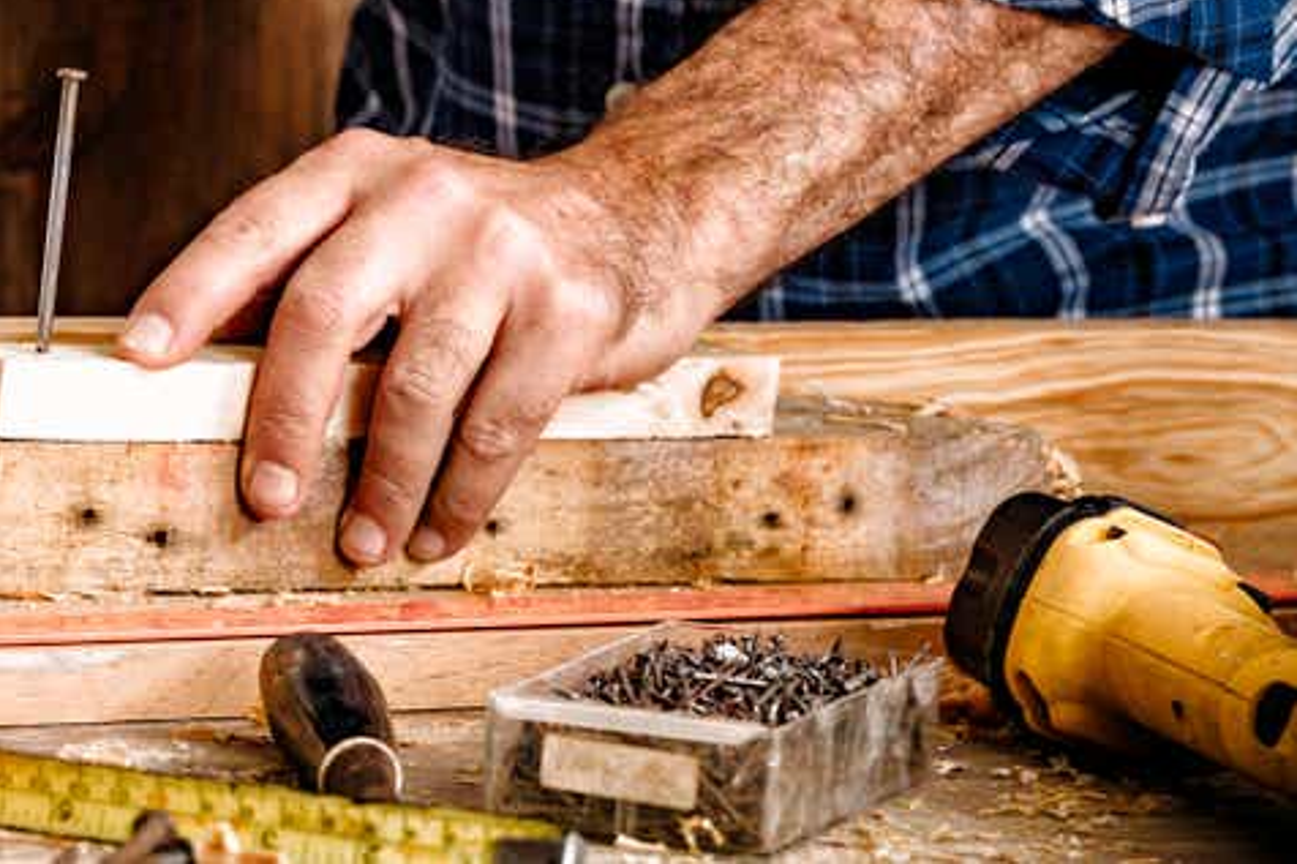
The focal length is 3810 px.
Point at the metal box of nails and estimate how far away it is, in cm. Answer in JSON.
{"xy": [707, 739], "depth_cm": 88.6}
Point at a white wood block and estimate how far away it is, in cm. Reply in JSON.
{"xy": [222, 399], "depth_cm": 102.9}
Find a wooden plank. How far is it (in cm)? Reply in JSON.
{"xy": [535, 527], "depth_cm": 107.0}
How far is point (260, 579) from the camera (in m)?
1.041
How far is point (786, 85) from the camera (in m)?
1.141
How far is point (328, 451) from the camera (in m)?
1.045
